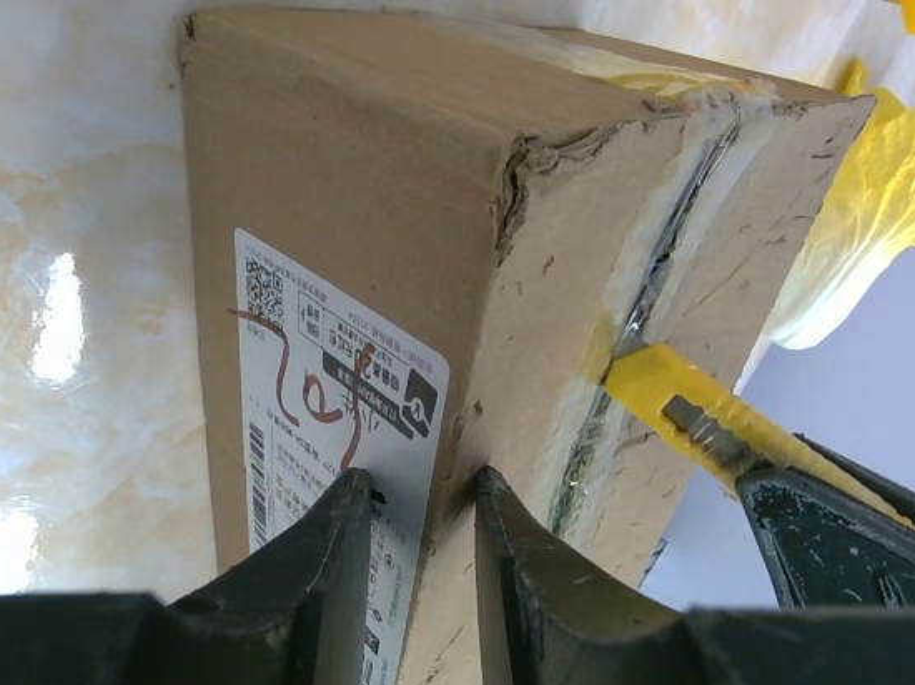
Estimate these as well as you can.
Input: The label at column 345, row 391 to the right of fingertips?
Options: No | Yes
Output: No
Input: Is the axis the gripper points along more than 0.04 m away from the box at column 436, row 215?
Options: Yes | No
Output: Yes
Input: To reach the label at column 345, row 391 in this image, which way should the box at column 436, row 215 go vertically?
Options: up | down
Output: down
